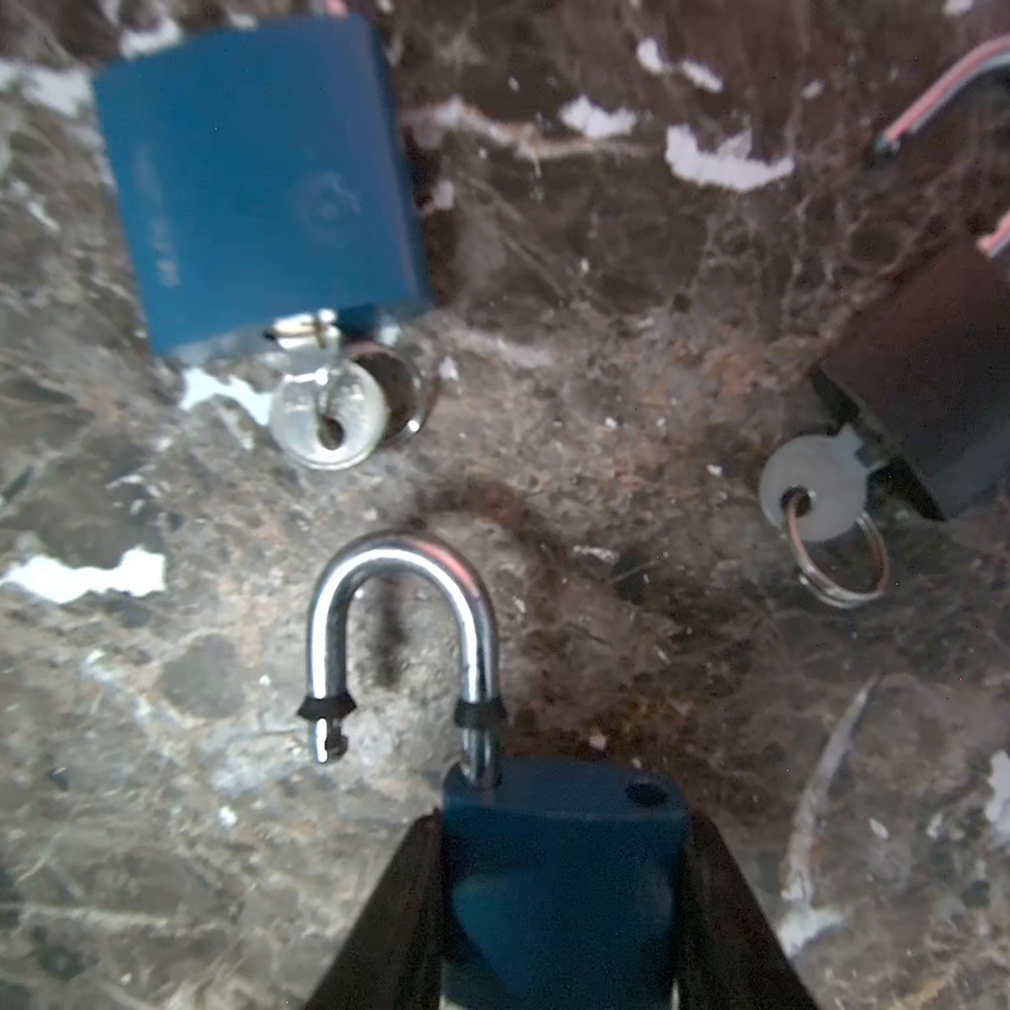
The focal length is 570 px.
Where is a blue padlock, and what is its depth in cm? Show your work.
Position in the image: (249, 124)
Edges: (121, 215), (404, 158)
Apparent size = √((404 − 121)² + (215 − 158)²) = 289 px
Physical size ≈ 4.3 cm
Distance from the camera = focal length × physical size ÷ apparent size = 570 × 4.3 ÷ 289 = 8.5 cm
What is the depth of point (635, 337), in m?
0.099
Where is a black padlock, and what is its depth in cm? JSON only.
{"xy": [956, 387], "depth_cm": 8.6}
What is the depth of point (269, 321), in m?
0.086
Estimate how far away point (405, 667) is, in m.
0.107
